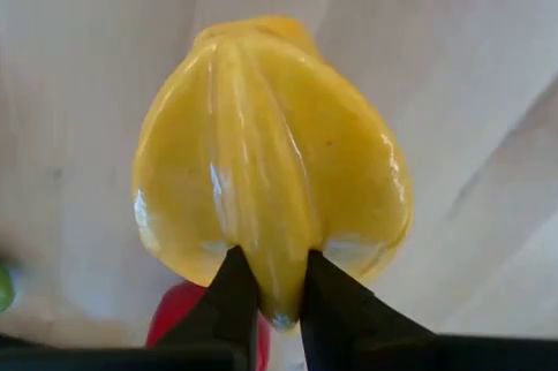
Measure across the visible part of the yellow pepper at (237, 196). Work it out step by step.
True size ≈ 7.3 cm
Edges: (164, 262), (357, 92)
Apparent size = √((357 - 164)² + (262 - 92)²) = 257 px
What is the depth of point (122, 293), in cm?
23.2
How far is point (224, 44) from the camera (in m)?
0.09
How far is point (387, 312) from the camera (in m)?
0.07
